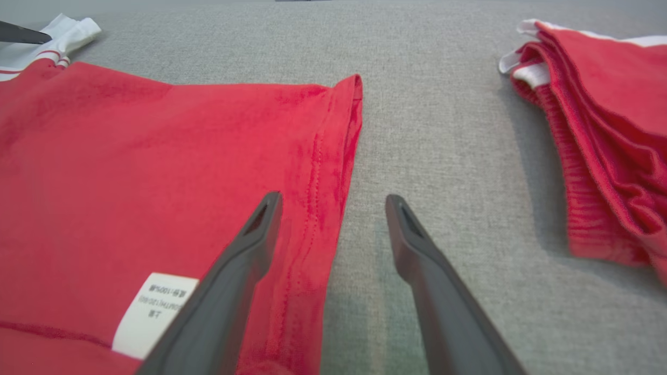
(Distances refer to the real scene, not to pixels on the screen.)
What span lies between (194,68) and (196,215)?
0.128 m

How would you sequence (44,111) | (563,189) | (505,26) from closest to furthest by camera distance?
(563,189), (44,111), (505,26)

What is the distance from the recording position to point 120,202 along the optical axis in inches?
5.48

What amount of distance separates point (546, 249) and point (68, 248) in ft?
0.762

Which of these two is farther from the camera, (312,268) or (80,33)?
(80,33)

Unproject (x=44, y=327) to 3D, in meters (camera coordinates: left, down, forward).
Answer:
(0.131, 0.064, 0.112)

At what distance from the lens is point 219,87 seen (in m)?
0.176

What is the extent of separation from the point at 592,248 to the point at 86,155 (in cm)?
26.2

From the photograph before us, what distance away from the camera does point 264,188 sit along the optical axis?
140 mm

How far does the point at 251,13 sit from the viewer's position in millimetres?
246

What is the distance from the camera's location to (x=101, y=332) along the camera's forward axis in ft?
0.353

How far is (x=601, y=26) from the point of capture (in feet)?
0.679

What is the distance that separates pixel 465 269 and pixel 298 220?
80mm

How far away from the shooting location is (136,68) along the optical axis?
0.205m

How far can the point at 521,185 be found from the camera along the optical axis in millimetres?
134

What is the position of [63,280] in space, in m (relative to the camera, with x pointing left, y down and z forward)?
(0.129, 0.045, 0.121)

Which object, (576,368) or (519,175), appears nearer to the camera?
(576,368)

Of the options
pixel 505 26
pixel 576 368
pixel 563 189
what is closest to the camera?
pixel 576 368

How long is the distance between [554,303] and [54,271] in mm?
232

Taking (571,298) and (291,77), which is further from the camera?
(291,77)

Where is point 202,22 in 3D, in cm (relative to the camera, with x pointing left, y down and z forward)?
(12.2, -15.3, 24.0)

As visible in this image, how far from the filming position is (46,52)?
0.214 m

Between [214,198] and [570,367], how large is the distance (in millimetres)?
175
